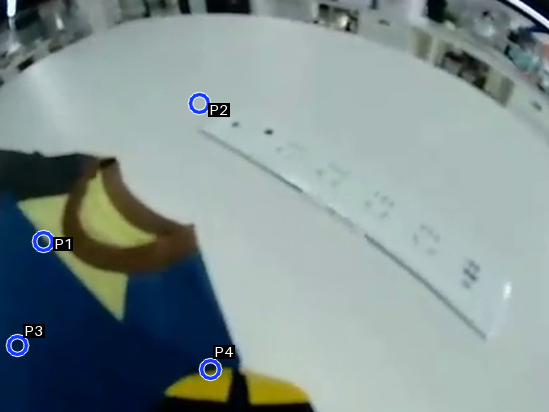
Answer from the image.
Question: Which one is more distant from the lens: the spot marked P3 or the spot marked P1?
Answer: spot marked P1

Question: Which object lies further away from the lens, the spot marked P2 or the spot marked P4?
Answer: spot marked P2

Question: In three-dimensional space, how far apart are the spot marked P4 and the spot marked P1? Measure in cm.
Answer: 16.7

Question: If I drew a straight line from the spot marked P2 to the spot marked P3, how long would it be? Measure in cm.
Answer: 30.3

